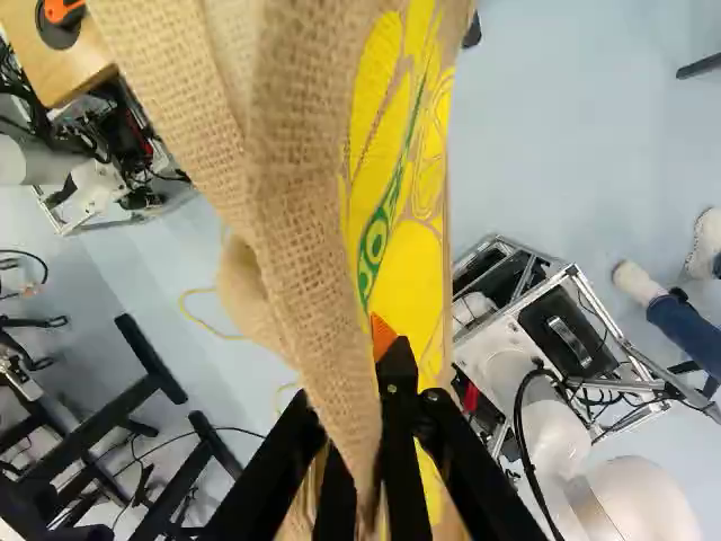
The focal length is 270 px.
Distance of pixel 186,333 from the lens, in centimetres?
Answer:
It's about 138.7 cm away.
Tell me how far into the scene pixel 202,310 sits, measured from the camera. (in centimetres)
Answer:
Maybe 133.6 cm.
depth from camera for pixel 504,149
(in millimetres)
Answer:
That's 1020 mm.
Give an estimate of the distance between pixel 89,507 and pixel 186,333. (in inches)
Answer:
Estimated: 74.8 in.
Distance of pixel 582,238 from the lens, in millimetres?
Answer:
Depth: 1097 mm.
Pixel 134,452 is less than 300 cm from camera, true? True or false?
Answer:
True
